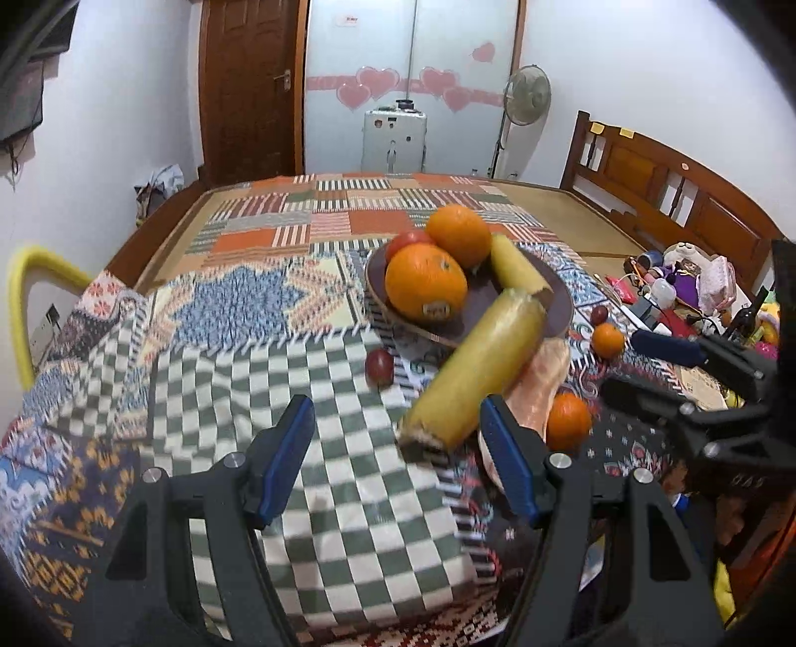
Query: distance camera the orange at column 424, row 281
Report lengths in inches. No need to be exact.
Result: 8 inches.
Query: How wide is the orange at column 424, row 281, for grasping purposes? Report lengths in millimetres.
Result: 60 millimetres.
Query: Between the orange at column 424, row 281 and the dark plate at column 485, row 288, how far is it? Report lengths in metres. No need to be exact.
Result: 0.11 metres.
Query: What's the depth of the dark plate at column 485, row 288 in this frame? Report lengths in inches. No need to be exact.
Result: 11 inches.
